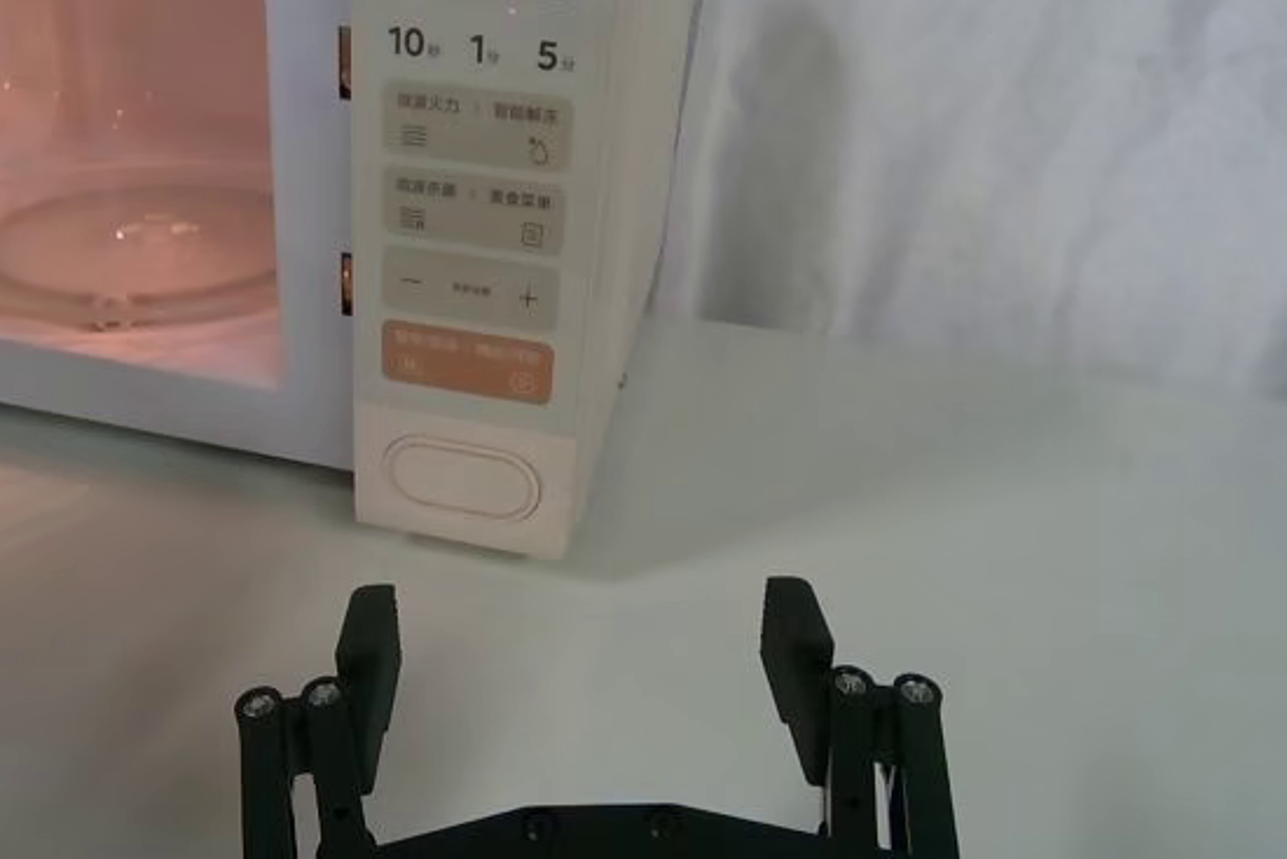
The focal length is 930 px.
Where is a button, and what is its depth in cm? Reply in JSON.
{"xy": [464, 480], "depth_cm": 32.6}
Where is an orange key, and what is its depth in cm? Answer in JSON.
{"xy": [469, 363], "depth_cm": 30.6}
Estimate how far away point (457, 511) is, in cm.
33.2
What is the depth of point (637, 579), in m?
0.35
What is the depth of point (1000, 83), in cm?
56.5
